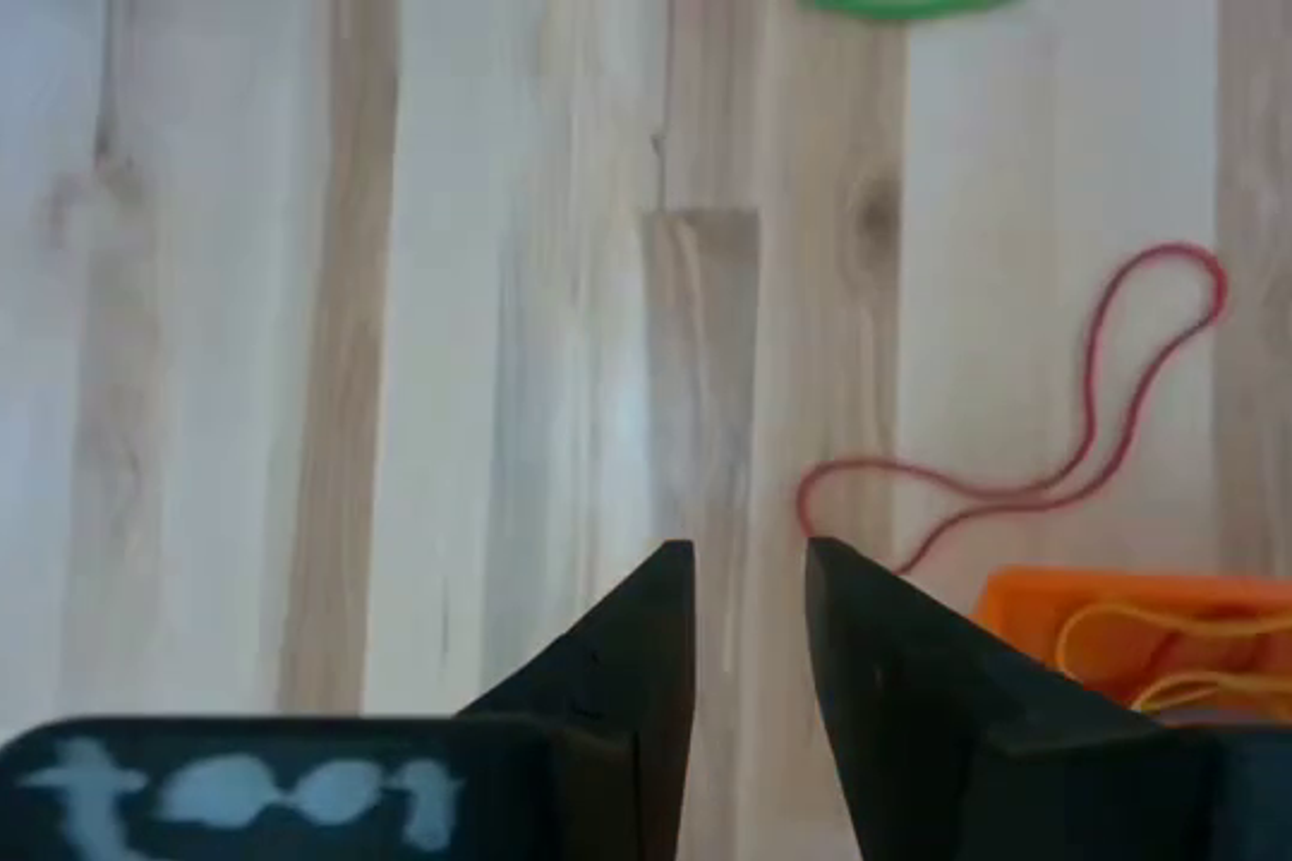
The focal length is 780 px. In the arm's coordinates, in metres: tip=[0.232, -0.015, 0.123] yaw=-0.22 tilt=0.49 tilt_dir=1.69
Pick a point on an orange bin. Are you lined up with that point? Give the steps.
Orange bin: at (1130, 651)
Spot straight below the gripper: (796, 551)
Gap right in the image ≈ 0.093 m
Gap up in the image ≈ -0.027 m
Image right, in the arm's axes = (cos(yaw), sin(yaw)) = (cos(-0.22), sin(-0.22)) = (0.976, -0.218)
Image up, in the arm's axes = (-sin(yaw), cos(yaw)) = (0.218, 0.976)
Move = gap right × image right + gap up × image up = 0.093 × (0.976, -0.218) + (-0.027) × (0.218, 0.976) = (0.085, -0.047) m
Target = tip + move = (0.232, -0.015) + (0.085, -0.047) = (0.317, -0.062) m
Distance to move = √(0.085² + (-0.047)²) = 0.097 m
Lined up (within 0.02 m)? 0.097 ≥ 0.02, so no
